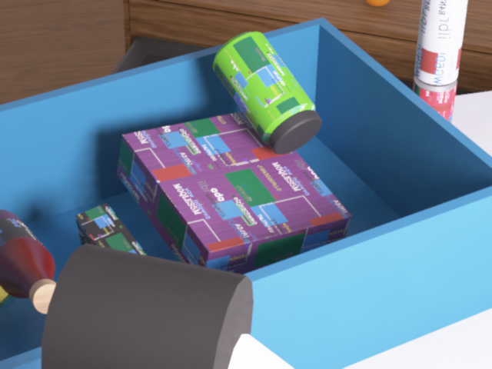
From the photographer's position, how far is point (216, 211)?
1.397 m

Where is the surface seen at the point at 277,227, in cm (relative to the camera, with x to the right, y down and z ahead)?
(3.4, 4.6, 139.6)

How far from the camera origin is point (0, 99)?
317.2 centimetres

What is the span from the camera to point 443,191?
1.485 metres

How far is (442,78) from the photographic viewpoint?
157.2 cm

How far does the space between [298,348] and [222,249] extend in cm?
13.0

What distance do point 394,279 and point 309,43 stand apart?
1.348 feet

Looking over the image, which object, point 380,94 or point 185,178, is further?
point 380,94

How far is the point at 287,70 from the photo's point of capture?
1488 mm

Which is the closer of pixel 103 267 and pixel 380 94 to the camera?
pixel 103 267

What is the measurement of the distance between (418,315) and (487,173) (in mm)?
170

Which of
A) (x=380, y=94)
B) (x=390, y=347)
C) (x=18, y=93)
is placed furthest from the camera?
(x=18, y=93)

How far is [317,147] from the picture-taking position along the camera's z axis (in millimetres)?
1703

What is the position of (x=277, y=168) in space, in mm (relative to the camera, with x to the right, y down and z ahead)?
(35, -18, 1476)

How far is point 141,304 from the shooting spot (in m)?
0.800

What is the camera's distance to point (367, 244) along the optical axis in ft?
4.232

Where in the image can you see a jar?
(267, 92)

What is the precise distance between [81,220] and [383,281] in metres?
0.339
